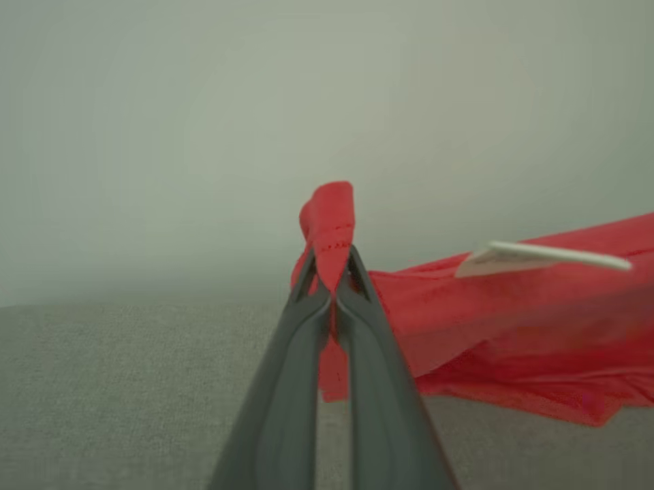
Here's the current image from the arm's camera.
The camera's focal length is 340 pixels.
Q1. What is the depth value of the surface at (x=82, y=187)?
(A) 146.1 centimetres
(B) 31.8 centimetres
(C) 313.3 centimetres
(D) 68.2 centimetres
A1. B

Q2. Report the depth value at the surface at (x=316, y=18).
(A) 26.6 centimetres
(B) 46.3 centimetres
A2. A

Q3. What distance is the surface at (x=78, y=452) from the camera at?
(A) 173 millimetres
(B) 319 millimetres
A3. A

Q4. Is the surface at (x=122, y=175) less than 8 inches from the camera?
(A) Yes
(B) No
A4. B

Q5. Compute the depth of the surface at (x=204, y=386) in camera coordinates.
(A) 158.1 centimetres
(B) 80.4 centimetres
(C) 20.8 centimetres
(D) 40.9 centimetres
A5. C

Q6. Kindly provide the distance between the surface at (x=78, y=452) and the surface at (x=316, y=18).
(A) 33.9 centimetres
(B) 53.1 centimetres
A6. A

